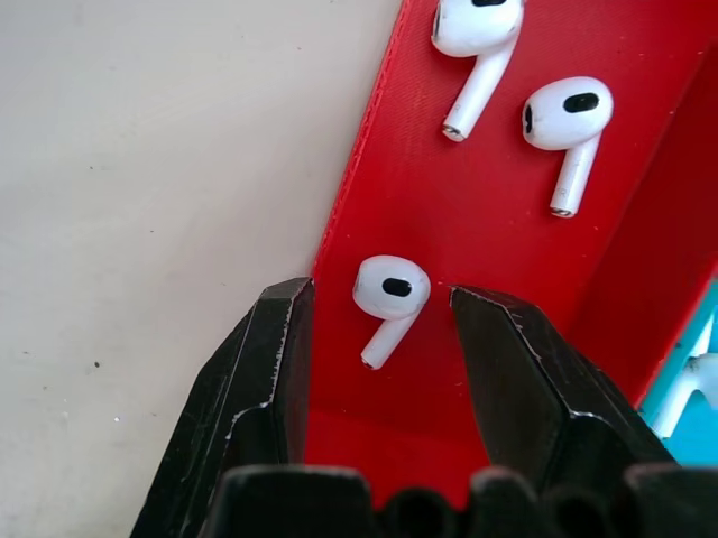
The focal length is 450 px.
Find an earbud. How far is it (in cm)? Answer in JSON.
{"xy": [393, 288], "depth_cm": 9.9}
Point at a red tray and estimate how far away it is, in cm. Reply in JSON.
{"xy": [619, 274], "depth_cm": 10.4}
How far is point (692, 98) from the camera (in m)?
0.10
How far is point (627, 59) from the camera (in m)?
0.10
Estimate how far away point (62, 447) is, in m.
0.12
